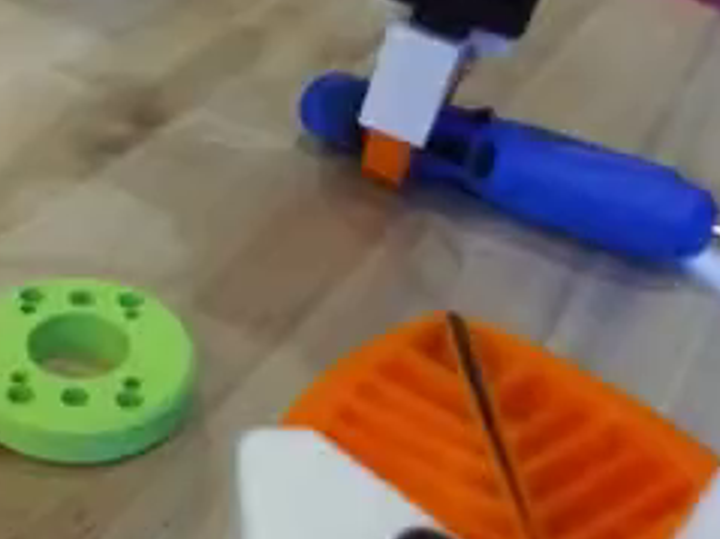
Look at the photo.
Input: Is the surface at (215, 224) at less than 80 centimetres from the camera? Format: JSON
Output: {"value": true}
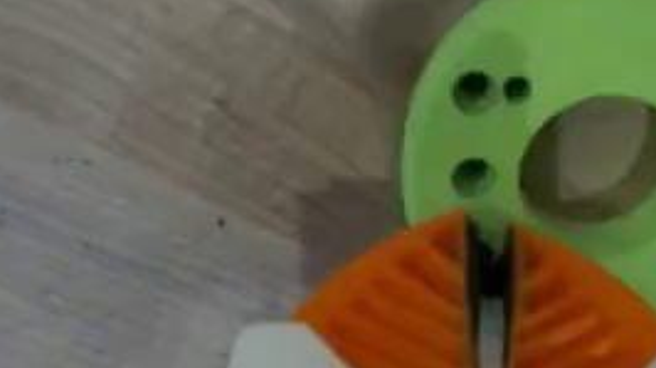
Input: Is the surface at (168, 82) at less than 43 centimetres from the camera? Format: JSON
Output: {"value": true}
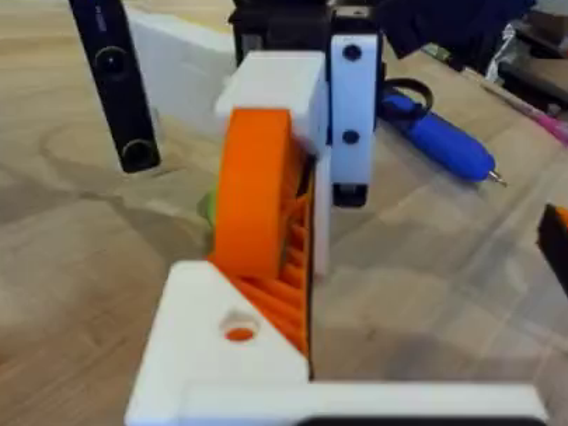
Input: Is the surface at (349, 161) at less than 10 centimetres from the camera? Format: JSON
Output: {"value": false}
